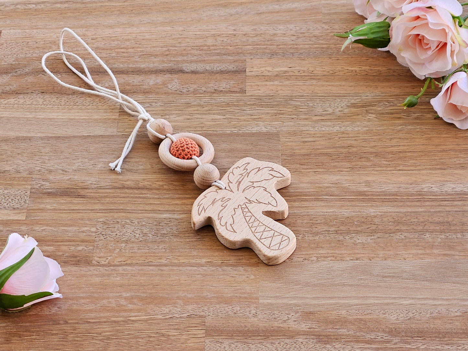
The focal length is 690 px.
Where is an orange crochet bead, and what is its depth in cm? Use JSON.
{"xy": [184, 149], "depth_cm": 53.7}
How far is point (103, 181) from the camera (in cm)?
54.4
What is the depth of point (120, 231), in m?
0.519
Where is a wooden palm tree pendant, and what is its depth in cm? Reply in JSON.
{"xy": [249, 209], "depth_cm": 51.7}
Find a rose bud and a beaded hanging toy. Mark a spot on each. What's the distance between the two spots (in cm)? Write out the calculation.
Rose bud: at (368, 35), depth ~ 57.5 cm
Beaded hanging toy: at (222, 194), depth ~ 52.5 cm
Offset in the image plane ~ 17.8 cm
Depth offset = 57.5 - 52.5 = 5.0 cm
Total distance = sqrt(offset in the image plane**2 + depth offset**2) = sqrt(17.8**2 + 5.0**2) = 18.5 cm
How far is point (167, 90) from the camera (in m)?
0.595
